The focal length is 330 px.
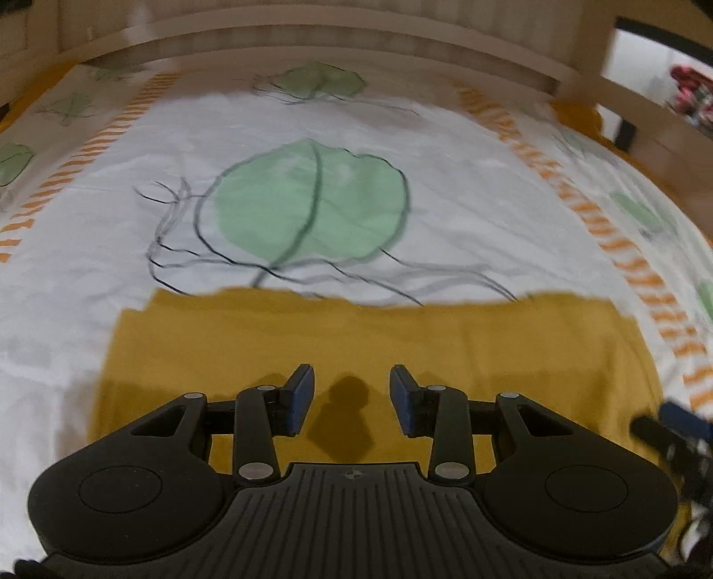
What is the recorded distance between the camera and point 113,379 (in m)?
0.164

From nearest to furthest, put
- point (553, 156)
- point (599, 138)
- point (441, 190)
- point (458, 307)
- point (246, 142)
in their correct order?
point (458, 307) → point (441, 190) → point (246, 142) → point (553, 156) → point (599, 138)

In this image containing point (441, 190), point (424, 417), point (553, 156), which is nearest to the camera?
point (424, 417)

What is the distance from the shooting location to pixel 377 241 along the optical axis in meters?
0.287

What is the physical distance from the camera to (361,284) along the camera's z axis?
0.246 m

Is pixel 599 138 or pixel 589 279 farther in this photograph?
pixel 599 138

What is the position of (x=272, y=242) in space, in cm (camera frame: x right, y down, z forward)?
(-7.0, -4.7, 28.0)

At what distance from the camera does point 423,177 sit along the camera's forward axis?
0.375 meters

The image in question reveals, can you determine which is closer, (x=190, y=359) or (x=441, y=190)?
(x=190, y=359)

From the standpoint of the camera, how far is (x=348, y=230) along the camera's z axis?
297mm

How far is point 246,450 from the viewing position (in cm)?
6.7

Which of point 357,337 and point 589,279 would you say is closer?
point 357,337

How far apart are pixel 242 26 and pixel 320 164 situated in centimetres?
71.8

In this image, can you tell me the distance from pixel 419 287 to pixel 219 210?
0.216 m

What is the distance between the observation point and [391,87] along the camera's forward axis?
68.2 cm

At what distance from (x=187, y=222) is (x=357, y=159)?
22.2 cm

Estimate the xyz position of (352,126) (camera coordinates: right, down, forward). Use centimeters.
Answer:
(0.0, -27.5, 48.3)

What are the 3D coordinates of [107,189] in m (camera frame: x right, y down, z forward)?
(-0.320, -0.141, 0.327)

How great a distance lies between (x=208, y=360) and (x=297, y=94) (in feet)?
2.013

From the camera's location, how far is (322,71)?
692 millimetres

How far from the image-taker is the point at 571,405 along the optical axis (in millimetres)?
175

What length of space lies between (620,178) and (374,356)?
700mm

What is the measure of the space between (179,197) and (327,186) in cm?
17.2
